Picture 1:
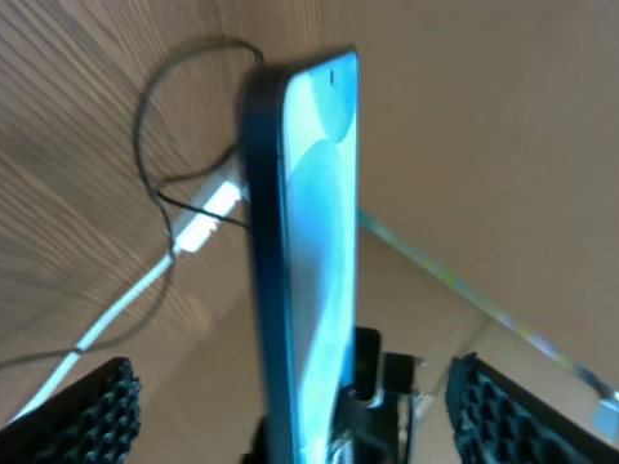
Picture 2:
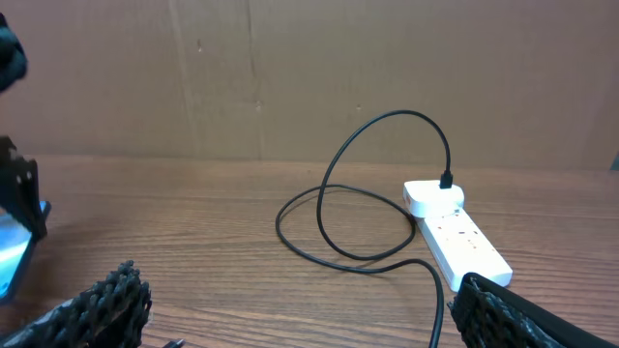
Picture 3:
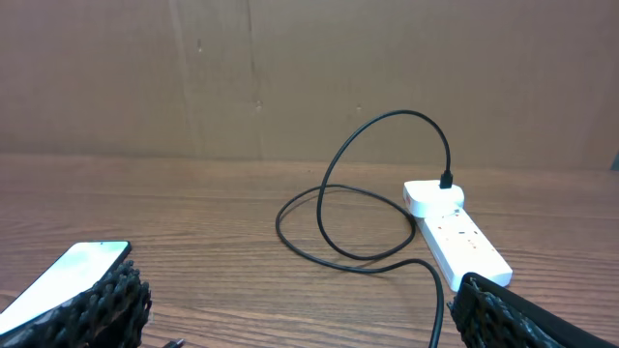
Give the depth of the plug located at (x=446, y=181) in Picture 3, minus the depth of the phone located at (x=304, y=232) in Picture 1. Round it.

32 cm.

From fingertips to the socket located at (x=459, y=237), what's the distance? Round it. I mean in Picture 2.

~33 cm.

